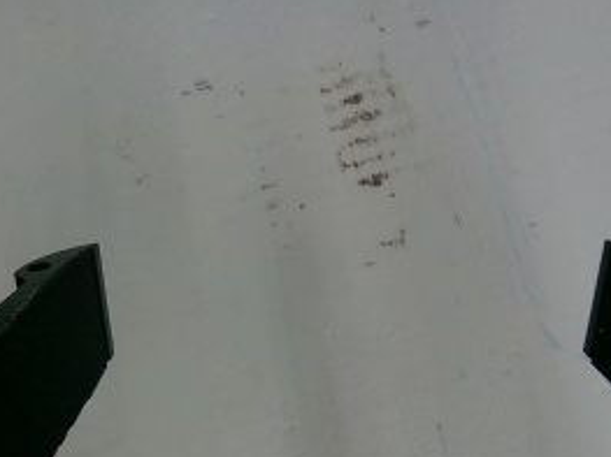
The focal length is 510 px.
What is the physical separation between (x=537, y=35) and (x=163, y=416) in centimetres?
28.1

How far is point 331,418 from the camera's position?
9.52 inches

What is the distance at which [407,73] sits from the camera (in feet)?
0.90

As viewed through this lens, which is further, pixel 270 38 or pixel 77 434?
pixel 270 38

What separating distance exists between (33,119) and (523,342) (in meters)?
0.28

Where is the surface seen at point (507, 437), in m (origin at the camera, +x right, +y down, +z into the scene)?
(0.097, 0.101, 0.245)

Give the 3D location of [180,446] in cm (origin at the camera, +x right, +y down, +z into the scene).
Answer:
(-5.9, 10.3, 23.6)

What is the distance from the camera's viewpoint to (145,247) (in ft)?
0.82

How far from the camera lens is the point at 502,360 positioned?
9.87 inches

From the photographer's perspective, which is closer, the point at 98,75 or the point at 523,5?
the point at 98,75

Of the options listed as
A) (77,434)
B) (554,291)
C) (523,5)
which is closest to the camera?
(77,434)

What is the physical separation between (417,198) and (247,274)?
95 mm

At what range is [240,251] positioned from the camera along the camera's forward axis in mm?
253

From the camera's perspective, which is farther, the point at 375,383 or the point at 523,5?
the point at 523,5

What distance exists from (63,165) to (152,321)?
93mm

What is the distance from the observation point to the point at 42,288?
7.6cm

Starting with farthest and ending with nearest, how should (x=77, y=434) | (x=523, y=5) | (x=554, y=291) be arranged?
(x=523, y=5) → (x=554, y=291) → (x=77, y=434)

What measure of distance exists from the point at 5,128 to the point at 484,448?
289 millimetres

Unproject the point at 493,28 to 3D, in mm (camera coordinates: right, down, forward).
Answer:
(104, -111, 282)

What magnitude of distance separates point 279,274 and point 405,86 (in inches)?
4.77

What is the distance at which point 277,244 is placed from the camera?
0.26m

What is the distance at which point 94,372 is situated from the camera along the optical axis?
92 millimetres

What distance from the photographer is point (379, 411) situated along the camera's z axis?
0.799 feet
